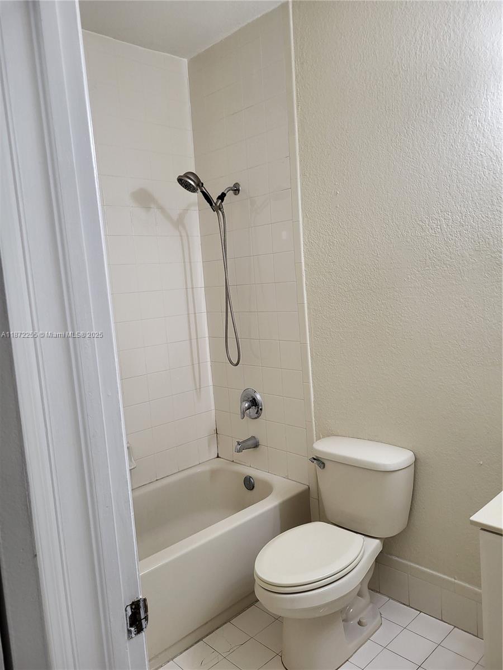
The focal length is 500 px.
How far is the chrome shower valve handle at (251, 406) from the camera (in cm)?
283.5
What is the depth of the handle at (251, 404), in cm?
283.5
